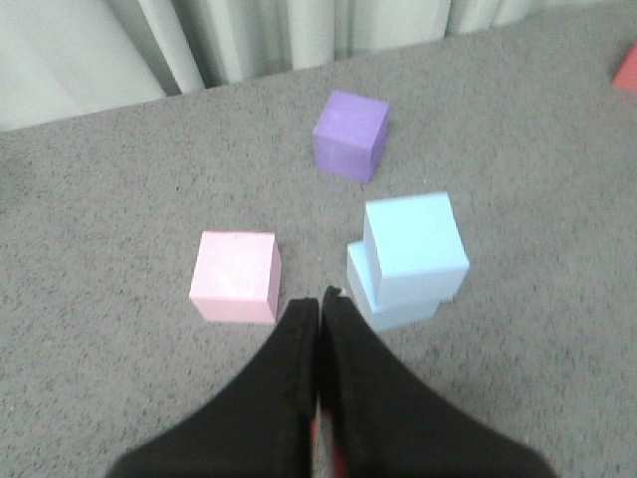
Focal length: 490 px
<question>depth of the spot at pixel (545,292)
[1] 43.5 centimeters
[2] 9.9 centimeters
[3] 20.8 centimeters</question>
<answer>1</answer>
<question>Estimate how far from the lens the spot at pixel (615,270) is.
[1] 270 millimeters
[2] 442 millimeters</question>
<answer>2</answer>
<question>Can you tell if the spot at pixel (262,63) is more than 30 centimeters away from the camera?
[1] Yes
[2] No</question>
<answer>1</answer>
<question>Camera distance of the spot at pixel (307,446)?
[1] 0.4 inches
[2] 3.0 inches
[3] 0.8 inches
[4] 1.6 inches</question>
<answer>2</answer>
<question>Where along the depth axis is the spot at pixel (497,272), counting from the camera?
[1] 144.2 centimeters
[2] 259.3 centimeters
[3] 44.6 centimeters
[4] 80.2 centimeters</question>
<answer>3</answer>
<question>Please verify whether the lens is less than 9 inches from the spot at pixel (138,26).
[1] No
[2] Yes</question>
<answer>1</answer>
